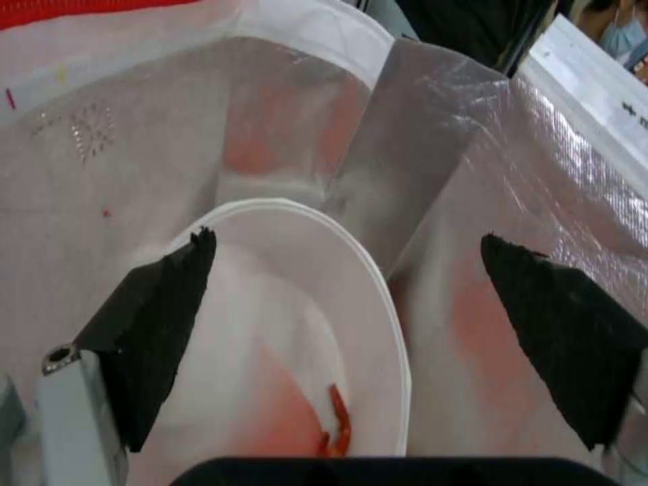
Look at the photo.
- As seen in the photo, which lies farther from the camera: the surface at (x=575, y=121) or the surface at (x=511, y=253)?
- The surface at (x=575, y=121).
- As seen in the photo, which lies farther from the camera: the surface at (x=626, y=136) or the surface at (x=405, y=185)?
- The surface at (x=405, y=185).
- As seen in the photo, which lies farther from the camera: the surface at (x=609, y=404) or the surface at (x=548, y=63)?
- The surface at (x=548, y=63).
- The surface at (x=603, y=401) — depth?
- I'd estimate 7.4 cm.
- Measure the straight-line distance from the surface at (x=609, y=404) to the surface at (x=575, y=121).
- 20.2 cm
